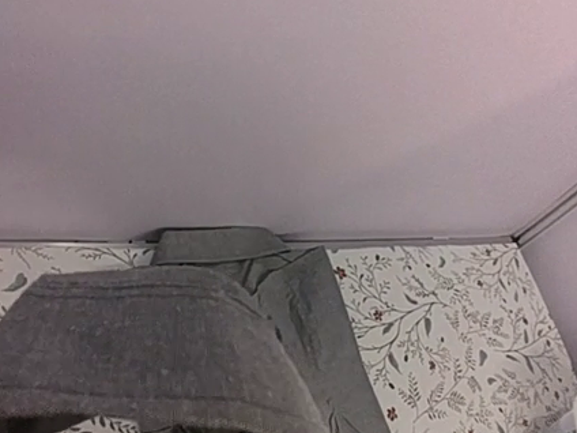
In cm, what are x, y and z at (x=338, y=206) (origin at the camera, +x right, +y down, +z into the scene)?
(6.1, -1.2, 56.6)

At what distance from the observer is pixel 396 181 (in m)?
0.561

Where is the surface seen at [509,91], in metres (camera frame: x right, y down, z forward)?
(0.244, -0.135, 0.459)

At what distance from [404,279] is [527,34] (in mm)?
384

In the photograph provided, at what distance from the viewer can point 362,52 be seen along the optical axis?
1.169 ft

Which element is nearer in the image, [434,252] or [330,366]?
[330,366]

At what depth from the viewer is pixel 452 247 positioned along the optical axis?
2.494 ft

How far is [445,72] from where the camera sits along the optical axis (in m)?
0.404

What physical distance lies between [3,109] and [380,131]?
34.4 centimetres

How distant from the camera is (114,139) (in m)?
0.354

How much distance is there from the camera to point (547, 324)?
786 millimetres

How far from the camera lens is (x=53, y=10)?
0.240 meters

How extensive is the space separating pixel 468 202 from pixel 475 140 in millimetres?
178

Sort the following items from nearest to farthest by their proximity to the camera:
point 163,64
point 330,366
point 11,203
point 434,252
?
point 163,64 < point 11,203 < point 330,366 < point 434,252

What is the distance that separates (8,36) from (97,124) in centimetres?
10.7

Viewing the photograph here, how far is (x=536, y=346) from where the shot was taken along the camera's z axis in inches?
28.81

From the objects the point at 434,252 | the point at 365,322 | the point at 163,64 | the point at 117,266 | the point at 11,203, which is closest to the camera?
the point at 163,64

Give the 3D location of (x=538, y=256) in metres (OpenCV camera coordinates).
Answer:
(0.539, 0.089, 0.903)

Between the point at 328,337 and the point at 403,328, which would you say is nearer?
the point at 328,337

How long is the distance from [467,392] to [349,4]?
1.743 feet

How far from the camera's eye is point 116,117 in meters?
0.335

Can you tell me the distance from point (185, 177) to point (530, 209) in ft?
2.269

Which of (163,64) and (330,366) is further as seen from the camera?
(330,366)
